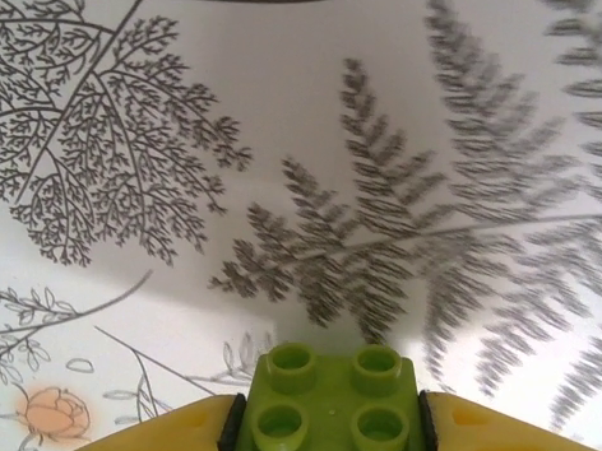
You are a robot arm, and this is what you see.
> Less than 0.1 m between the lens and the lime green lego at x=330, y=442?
yes
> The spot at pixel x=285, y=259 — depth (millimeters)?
102 mm
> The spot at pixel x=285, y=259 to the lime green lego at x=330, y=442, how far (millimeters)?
38 mm
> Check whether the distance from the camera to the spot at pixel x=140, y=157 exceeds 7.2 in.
no
